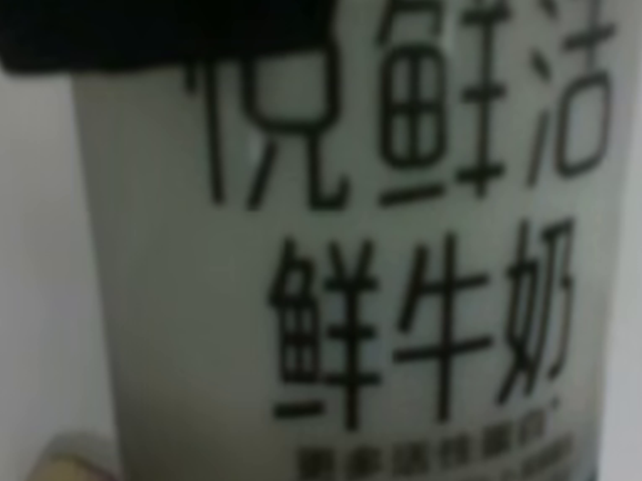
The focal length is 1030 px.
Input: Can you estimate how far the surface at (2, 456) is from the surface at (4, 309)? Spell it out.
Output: Five centimetres.
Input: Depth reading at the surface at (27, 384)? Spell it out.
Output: Thirty-five centimetres.
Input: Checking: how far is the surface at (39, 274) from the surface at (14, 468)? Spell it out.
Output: Six centimetres.
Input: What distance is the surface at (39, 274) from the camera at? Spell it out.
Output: Thirty-six centimetres.
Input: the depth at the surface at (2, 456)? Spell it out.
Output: Thirty-four centimetres.
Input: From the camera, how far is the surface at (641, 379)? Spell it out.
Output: Thirty-seven centimetres.
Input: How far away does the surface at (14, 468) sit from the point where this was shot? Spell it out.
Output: Thirty-four centimetres.
